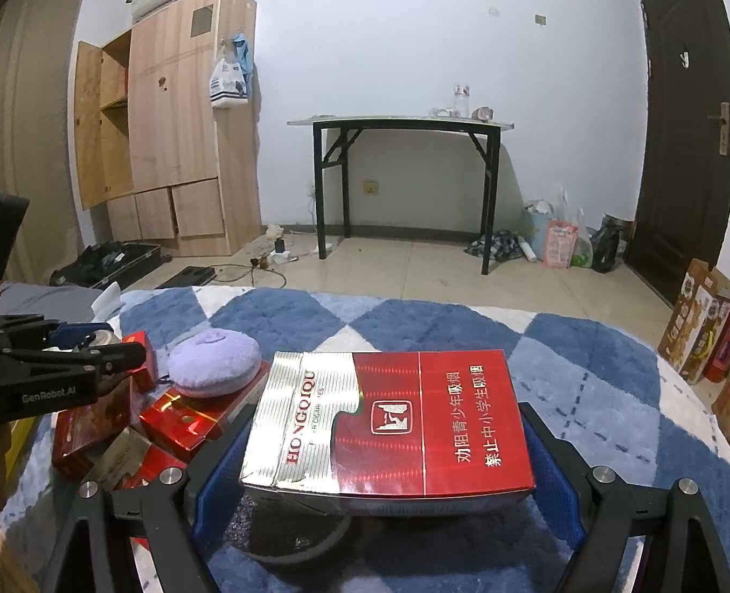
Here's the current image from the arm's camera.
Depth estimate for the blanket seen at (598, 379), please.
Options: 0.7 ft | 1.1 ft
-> 0.7 ft
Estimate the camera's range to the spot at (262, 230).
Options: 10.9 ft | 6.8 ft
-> 6.8 ft
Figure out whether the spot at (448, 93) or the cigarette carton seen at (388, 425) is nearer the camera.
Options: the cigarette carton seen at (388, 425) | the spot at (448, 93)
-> the cigarette carton seen at (388, 425)
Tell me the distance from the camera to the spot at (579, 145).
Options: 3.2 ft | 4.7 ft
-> 4.7 ft
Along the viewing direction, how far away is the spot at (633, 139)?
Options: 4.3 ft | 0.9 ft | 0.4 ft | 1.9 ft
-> 4.3 ft
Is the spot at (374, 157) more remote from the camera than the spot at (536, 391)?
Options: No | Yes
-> Yes
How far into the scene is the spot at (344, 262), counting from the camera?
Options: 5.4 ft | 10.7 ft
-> 5.4 ft
